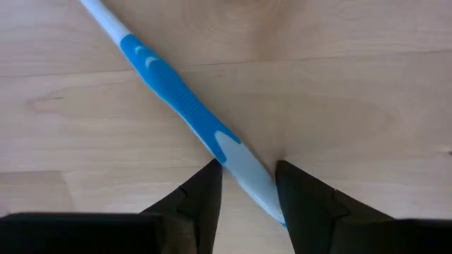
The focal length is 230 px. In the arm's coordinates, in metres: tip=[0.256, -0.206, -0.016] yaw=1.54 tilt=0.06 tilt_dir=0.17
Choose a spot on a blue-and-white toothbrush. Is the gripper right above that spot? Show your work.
Blue-and-white toothbrush: at (223, 144)
Going straight down, the gripper lands at: (249, 169)
Error right in the picture ≈ -0.012 m
Error up in the picture ≈ 0.021 m
Picture right, in the arm's axes = (cos(yaw), sin(yaw)) = (cos(1.54), sin(1.54)) = (0.031, 1.000)
Picture up, in the arm's axes = (-sin(yaw), cos(yaw)) = (-1.000, 0.031)
Move = error right × picture right + error up × picture up = -0.012 × (0.031, 1.000) + 0.021 × (-1.000, 0.031) = (-0.021, -0.011) m
Goal = tip + move = (0.256, -0.206) + (-0.021, -0.011) = (0.235, -0.217) m
Length of the move = √((-0.021)² + (-0.011)²) = 0.024 m
Lined up (within 0.02 m)? 0.024 ≥ 0.02, so no
